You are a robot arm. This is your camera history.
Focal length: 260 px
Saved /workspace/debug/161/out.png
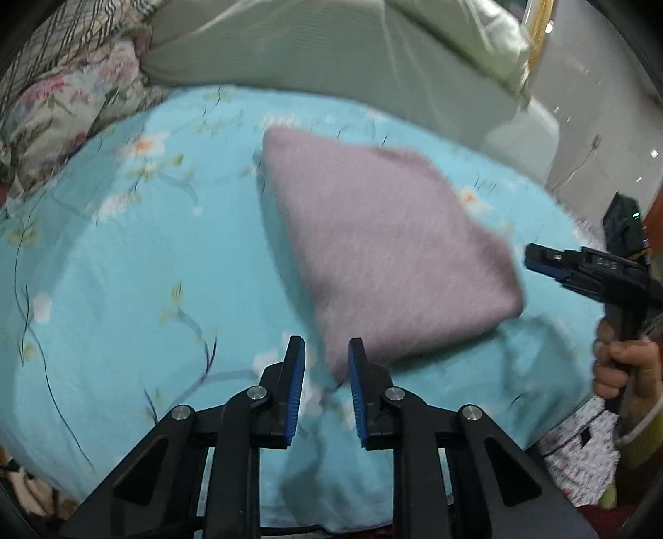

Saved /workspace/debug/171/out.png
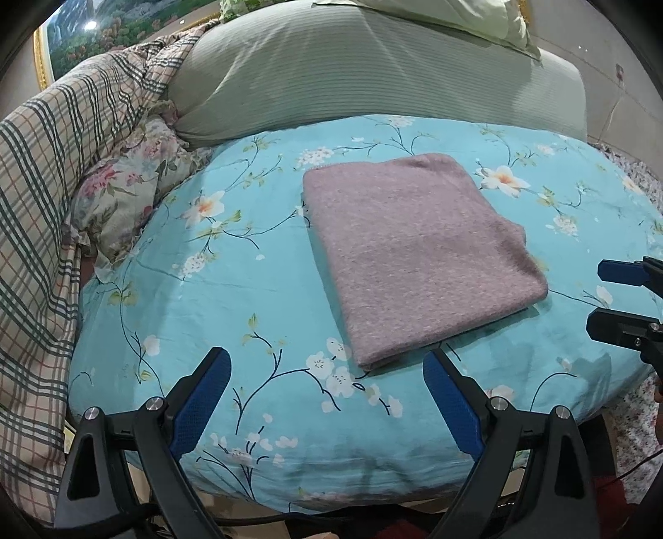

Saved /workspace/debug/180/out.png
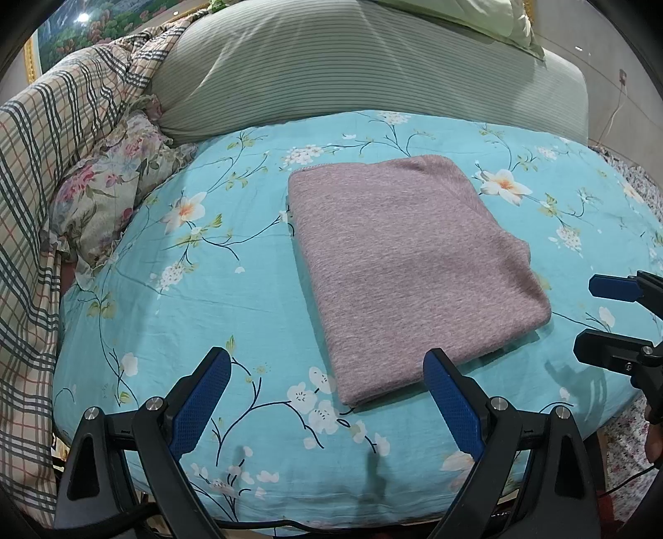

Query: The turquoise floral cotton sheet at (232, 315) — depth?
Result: 26.2 centimetres from the camera.
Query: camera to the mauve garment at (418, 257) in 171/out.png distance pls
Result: Approximately 24.7 centimetres.
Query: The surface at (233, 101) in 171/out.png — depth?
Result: Estimated at 50.4 centimetres.
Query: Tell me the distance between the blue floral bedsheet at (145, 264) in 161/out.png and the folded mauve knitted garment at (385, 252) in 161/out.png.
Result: About 20.1 centimetres, straight-line.
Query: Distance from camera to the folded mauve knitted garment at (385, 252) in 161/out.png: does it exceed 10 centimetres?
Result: Yes
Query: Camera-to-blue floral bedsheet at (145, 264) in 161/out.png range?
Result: 17.6 centimetres from the camera.
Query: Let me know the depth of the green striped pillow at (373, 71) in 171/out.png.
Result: About 45.6 centimetres from the camera.
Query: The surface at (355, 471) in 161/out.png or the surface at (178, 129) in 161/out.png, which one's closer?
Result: The nearer one is the surface at (355, 471) in 161/out.png.
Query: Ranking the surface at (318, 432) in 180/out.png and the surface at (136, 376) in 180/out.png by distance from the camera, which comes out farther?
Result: The surface at (136, 376) in 180/out.png, I'd say.
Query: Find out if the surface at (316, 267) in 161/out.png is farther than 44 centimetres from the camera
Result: No
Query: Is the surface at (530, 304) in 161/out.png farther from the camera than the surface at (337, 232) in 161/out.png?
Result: Yes
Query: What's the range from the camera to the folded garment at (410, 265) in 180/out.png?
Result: It's 22.8 centimetres away.
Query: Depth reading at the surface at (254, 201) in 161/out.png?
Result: That's 26.1 centimetres.
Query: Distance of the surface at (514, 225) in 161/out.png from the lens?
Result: That's 40.1 centimetres.
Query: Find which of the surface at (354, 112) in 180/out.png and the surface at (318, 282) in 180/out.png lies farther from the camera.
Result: The surface at (354, 112) in 180/out.png is more distant.
